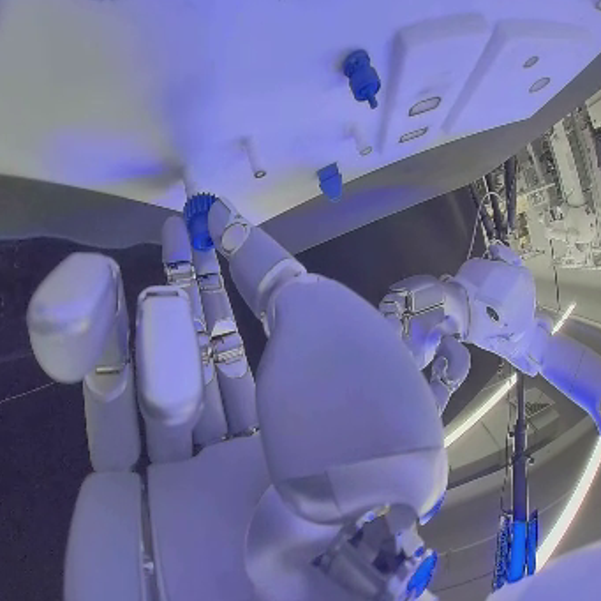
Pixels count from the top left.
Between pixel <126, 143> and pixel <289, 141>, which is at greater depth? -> Pixel <289, 141>.
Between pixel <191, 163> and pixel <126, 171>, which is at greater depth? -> Pixel <191, 163>.
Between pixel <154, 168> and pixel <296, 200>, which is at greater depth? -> Pixel <296, 200>.
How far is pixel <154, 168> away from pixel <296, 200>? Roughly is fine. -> 17 cm.
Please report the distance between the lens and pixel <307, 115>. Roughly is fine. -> 12 cm.
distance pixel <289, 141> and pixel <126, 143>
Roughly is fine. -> 10 cm.
